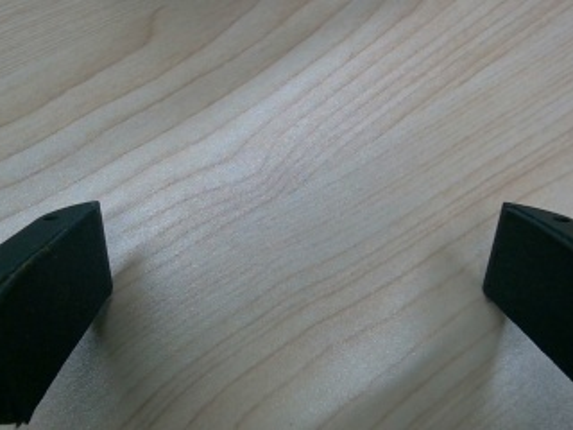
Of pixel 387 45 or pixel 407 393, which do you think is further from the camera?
pixel 387 45

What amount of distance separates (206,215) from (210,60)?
0.213 ft

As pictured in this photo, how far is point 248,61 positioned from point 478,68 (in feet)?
0.294

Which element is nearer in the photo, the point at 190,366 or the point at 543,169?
the point at 190,366

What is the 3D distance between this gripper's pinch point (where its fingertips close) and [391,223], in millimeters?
32

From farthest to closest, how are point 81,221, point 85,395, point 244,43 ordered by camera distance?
point 244,43, point 85,395, point 81,221

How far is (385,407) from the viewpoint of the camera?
0.103 m

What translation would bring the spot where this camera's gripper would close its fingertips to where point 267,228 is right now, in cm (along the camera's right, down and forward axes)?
(-0.9, -0.3, 0.6)

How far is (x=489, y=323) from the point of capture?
11.4 centimetres

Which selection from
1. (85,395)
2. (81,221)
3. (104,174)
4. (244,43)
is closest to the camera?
(81,221)

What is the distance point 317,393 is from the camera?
0.339 ft

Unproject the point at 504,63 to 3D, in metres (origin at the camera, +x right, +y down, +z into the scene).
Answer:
(0.085, -0.059, 0.156)

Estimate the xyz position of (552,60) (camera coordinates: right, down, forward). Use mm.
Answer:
(105, -61, 159)

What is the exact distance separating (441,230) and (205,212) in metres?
0.074

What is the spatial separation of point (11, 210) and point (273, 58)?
0.104m

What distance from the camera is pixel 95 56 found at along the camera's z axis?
14.2cm

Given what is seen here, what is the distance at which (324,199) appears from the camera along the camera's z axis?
0.126m

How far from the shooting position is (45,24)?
0.482 feet

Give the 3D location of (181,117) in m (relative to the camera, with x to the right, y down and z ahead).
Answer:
(-0.037, -0.034, 0.134)

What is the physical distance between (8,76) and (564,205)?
198 mm

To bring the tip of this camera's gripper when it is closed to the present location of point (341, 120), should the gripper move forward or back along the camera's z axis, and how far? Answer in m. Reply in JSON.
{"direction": "forward", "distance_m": 0.025}

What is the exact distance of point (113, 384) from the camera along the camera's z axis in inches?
3.94

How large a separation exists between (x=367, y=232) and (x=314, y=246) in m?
0.018

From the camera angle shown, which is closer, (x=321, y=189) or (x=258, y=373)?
(x=258, y=373)

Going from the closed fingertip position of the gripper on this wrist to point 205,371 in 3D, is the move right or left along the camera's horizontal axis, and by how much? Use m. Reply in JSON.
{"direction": "left", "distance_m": 0.025}

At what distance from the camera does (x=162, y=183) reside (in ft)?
0.402

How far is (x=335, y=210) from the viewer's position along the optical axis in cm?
12.5
